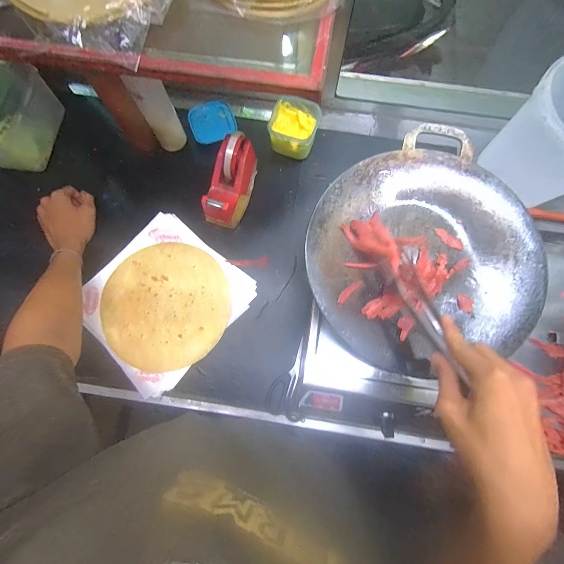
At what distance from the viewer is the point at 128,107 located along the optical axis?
0.514m

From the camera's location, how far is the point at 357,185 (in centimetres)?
43.2

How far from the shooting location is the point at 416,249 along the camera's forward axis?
41.9 cm

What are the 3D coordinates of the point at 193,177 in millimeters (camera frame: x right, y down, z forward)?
(-221, -259, 691)

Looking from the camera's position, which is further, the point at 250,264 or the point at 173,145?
the point at 173,145

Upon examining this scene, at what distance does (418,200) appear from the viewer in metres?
0.437

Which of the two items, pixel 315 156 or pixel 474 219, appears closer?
pixel 474 219

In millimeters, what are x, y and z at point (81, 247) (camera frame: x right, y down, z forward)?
(-414, -71, 574)

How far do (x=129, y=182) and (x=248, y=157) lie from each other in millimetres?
274

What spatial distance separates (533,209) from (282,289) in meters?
0.550

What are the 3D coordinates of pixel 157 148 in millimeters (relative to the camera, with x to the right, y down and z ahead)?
(-270, -290, 604)

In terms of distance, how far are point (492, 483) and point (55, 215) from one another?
2.299 feet

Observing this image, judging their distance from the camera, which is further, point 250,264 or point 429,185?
point 250,264

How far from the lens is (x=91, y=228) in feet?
1.911

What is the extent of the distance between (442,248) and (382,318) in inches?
5.77

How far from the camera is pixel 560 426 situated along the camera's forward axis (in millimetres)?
455

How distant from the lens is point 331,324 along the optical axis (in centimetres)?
38.3

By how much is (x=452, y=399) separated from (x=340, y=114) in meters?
0.634

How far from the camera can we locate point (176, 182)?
67.4cm

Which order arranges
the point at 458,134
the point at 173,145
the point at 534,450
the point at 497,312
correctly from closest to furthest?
the point at 534,450, the point at 497,312, the point at 458,134, the point at 173,145

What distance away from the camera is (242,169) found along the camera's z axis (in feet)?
1.753

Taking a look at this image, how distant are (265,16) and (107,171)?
398mm

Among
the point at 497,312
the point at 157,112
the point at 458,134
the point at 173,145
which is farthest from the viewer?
the point at 173,145
